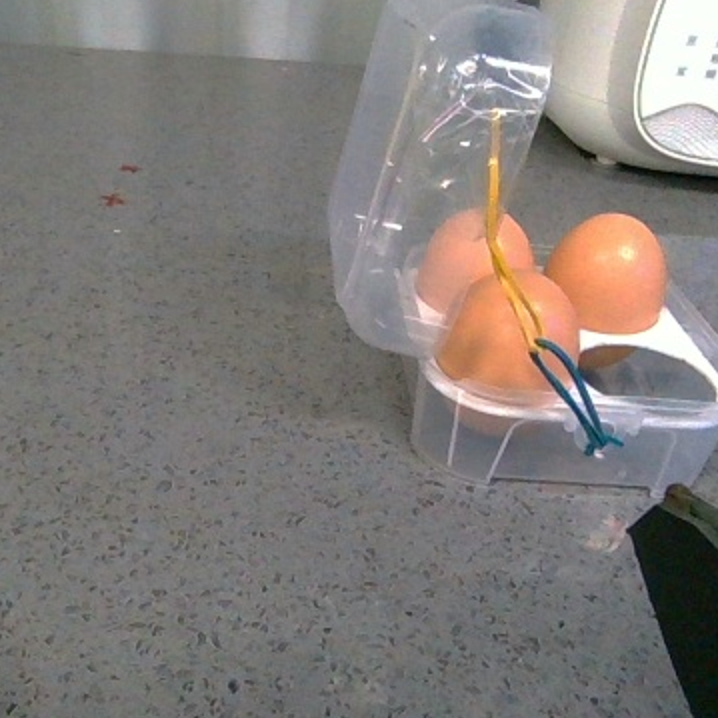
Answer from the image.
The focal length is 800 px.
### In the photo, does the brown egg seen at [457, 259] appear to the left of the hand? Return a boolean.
false

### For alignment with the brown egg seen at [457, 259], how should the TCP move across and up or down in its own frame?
6.3 cm right and 3.7 cm down

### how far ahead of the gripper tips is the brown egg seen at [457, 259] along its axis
16.4 cm

